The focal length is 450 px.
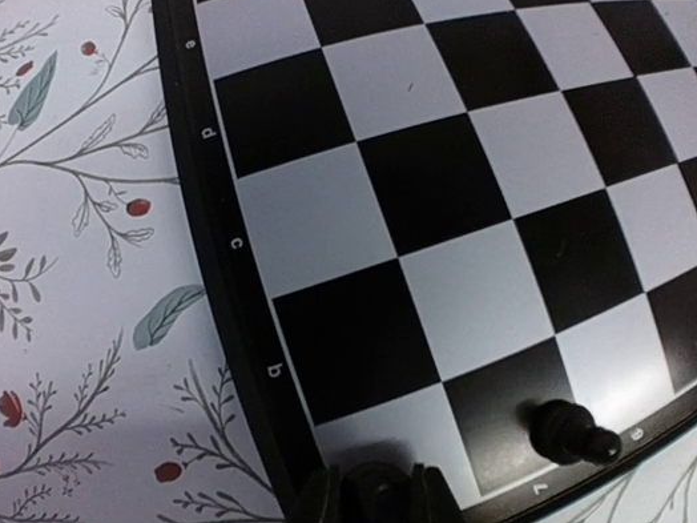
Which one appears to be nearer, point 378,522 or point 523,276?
point 378,522

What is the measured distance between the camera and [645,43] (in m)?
0.121

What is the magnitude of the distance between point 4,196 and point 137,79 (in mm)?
63

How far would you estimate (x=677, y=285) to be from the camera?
0.107 m

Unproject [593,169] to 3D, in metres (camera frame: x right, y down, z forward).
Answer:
(0.068, -0.026, 0.112)

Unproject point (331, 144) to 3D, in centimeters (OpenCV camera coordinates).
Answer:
(-0.4, -3.0, 11.2)

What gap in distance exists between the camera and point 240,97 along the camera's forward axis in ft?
0.376

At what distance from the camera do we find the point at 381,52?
117 millimetres

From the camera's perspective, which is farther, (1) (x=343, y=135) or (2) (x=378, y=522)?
(1) (x=343, y=135)

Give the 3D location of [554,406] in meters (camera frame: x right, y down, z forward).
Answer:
(0.050, 0.036, 0.100)

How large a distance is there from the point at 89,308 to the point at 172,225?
0.119 feet

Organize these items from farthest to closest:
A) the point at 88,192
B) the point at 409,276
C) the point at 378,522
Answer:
the point at 88,192, the point at 409,276, the point at 378,522

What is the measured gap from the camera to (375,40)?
0.118 metres

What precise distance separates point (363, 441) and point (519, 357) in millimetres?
43

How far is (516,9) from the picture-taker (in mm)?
121

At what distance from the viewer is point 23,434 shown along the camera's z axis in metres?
0.114

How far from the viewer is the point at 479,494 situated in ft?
0.321

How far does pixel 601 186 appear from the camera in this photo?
0.111 meters

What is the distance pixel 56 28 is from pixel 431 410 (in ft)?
0.626

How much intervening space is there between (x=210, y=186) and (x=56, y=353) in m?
0.073

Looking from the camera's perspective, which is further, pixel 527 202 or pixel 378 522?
pixel 527 202

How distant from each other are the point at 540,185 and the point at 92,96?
0.146 m

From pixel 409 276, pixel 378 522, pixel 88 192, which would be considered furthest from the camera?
pixel 88 192
